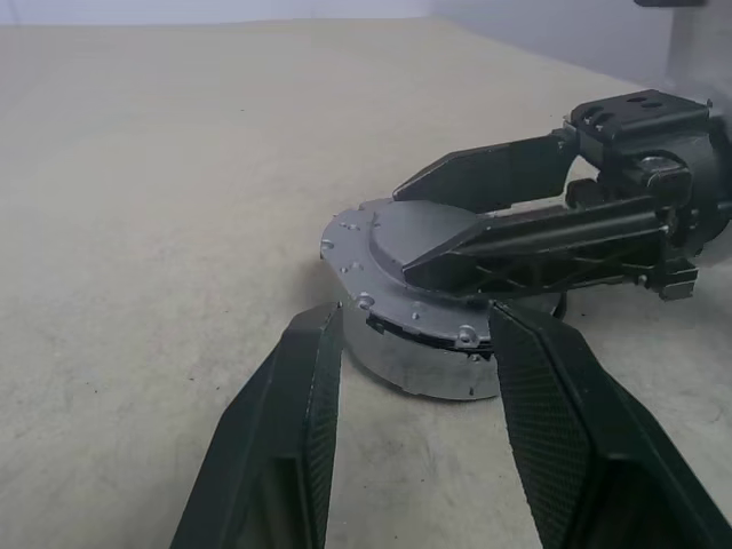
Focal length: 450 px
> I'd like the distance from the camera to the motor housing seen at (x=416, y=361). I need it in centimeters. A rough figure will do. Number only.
14
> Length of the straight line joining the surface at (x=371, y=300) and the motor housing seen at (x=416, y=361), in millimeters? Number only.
24
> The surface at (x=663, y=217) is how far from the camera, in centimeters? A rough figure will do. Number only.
14
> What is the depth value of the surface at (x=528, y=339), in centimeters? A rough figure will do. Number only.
8
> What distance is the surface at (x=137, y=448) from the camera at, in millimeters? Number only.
132
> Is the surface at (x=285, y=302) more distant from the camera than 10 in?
no
